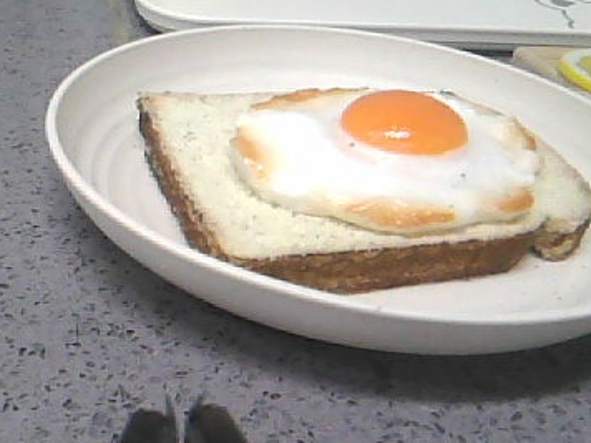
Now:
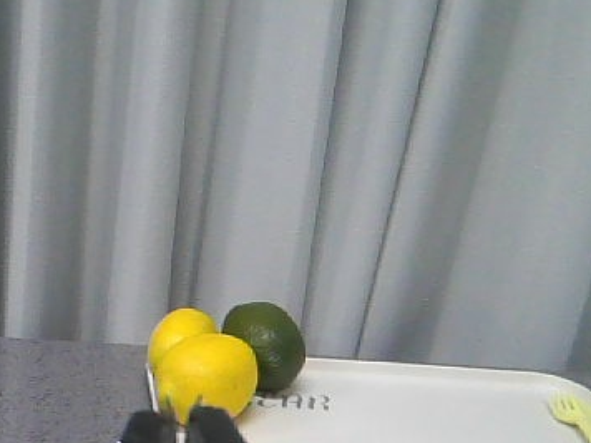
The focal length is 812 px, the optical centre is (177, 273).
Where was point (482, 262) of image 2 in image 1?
out of view
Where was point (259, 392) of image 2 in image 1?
out of view
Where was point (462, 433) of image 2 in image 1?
out of view
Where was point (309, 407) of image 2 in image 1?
out of view
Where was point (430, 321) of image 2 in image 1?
out of view
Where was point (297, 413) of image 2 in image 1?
out of view
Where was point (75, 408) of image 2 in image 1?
out of view
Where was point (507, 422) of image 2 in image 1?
out of view
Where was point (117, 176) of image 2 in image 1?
out of view
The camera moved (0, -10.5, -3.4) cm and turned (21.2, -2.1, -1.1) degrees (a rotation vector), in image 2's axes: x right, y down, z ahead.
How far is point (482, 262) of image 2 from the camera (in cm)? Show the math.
In image 1: out of view, so can't triangulate
Depth ~ 81.0 cm
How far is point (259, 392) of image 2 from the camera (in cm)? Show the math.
In image 1: out of view, so can't triangulate
Depth ~ 65.1 cm
